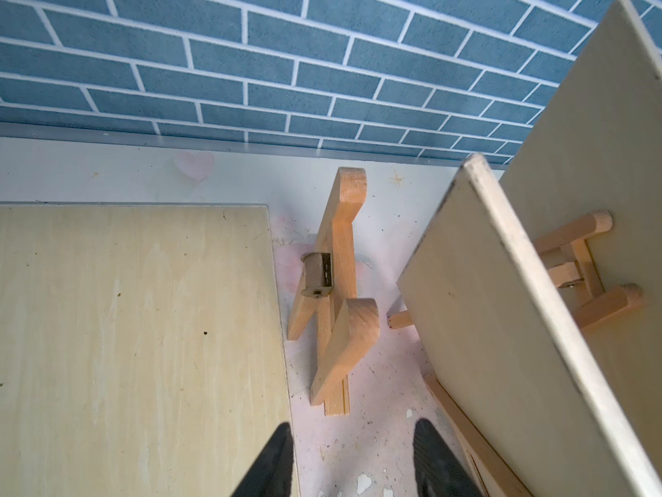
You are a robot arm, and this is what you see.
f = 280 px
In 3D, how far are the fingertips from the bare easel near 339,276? 8.4 cm
